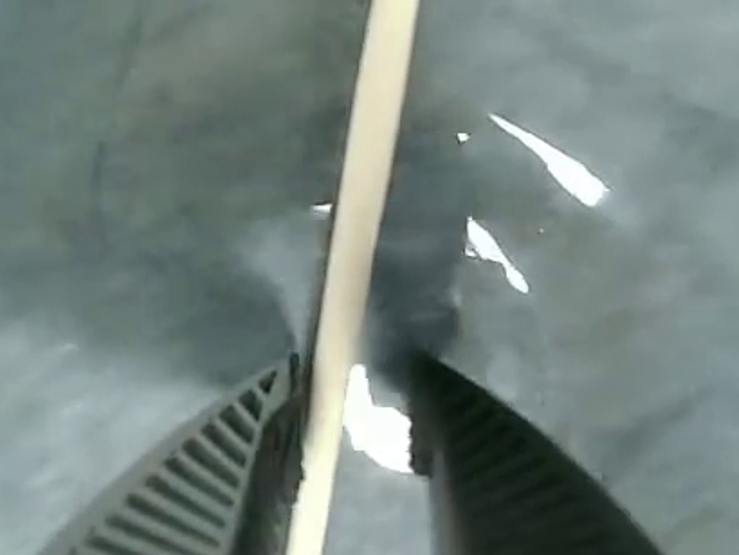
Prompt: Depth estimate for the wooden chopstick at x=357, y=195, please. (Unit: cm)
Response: approx. 10.8 centimeters

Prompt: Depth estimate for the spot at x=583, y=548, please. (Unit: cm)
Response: approx. 8.7 centimeters

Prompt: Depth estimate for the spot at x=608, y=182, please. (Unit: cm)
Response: approx. 11.0 centimeters

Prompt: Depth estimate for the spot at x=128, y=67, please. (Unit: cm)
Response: approx. 9.6 centimeters

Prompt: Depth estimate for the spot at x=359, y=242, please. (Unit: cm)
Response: approx. 11.1 centimeters

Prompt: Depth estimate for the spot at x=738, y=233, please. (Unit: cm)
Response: approx. 11.6 centimeters

